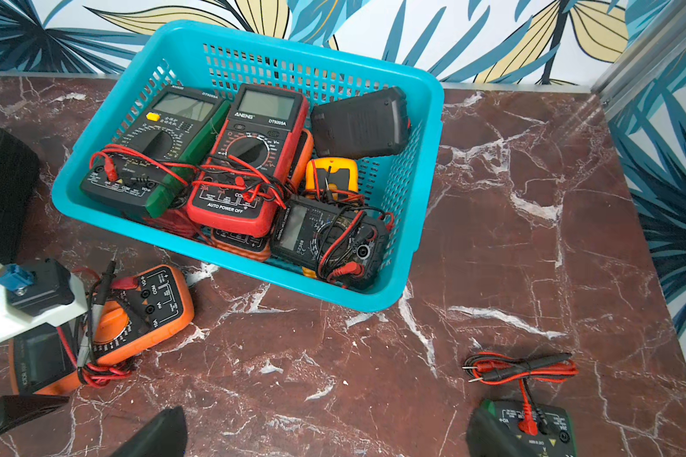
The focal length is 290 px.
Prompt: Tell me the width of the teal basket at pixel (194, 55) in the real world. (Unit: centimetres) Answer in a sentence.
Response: From the image, the width of the teal basket at pixel (194, 55) is estimated at 36.1 cm.

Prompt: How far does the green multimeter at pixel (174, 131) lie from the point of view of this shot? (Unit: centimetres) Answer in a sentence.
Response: From the look of it, the green multimeter at pixel (174, 131) is 32.0 cm from the camera.

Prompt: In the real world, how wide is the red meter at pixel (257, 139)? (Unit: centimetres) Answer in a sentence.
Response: The red meter at pixel (257, 139) is approximately 8.7 cm in width.

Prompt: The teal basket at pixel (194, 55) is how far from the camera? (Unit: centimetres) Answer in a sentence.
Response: The estimated depth of the teal basket at pixel (194, 55) from the camera is 38.3 cm.

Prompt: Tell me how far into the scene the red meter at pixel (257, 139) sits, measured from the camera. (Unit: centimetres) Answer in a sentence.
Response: In this image, the depth of the red meter at pixel (257, 139) is roughly 33.3 cm.

